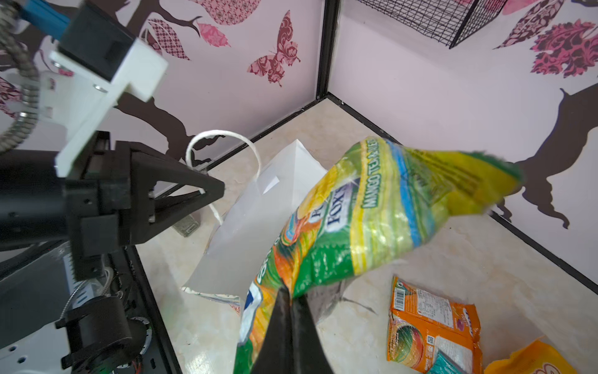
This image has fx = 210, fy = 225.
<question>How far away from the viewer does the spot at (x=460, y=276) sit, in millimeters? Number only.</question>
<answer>442</answer>
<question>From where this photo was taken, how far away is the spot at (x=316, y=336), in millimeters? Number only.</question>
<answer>65</answer>
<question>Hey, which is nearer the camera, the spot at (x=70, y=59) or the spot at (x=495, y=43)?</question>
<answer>spot at (x=70, y=59)</answer>
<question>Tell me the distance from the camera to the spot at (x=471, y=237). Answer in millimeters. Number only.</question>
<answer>485</answer>
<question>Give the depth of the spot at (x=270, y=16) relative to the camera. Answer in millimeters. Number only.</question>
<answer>515</answer>
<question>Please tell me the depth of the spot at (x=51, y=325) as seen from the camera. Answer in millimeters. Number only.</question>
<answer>267</answer>
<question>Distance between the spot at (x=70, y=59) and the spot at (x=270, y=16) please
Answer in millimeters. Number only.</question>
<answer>512</answer>
